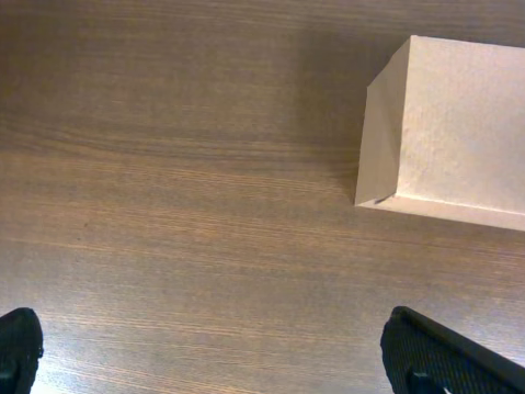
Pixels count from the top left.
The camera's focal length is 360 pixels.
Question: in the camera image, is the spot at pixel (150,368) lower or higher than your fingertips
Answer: The spot at pixel (150,368) is lower in the camera image.

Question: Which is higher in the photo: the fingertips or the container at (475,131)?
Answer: The container at (475,131) is higher in the photo.

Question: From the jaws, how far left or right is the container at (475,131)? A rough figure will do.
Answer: My estimate is 20 centimetres right.

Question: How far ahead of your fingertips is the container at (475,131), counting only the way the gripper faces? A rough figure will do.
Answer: 20 centimetres in the pointing direction.

